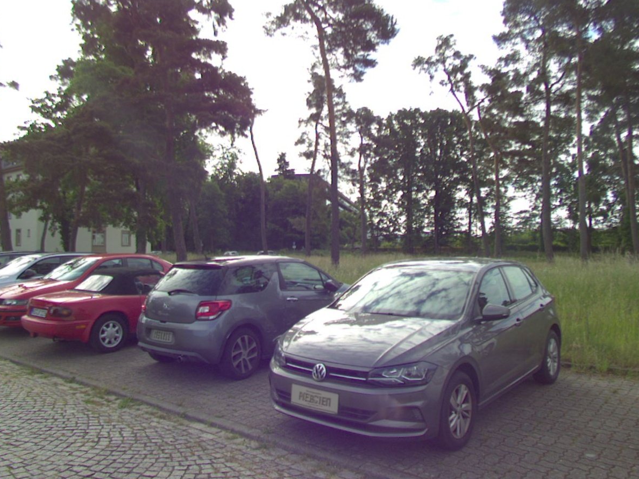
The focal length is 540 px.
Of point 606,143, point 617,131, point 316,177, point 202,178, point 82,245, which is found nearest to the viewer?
point 202,178

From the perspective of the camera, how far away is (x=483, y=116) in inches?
1991

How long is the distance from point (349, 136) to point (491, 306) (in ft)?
202

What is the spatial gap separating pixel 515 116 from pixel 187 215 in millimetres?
28022

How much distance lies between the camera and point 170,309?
6.48 m

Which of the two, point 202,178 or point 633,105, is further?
point 633,105

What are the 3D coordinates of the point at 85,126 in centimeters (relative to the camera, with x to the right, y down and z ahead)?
(-822, -388, 1820)

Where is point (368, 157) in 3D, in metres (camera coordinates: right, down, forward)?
(5.02, -8.46, 57.27)

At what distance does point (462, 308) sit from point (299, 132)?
59146 millimetres

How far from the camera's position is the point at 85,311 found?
7.60 metres

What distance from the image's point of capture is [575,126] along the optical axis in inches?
1390

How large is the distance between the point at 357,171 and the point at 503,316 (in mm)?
53027

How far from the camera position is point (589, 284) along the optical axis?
12749 millimetres

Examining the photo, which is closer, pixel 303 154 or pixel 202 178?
pixel 202 178

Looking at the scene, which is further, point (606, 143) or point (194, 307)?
point (606, 143)

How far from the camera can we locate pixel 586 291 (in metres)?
10.6

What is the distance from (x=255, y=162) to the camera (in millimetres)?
48602

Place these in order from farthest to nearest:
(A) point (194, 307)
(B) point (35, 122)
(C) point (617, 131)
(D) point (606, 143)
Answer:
(C) point (617, 131), (D) point (606, 143), (B) point (35, 122), (A) point (194, 307)

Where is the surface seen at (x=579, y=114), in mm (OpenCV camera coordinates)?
(16394, -7751, 35370)

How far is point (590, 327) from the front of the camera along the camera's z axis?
7480 millimetres

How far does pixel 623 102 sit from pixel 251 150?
29.5m

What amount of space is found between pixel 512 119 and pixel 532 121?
66.9 inches

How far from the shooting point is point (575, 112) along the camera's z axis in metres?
35.5
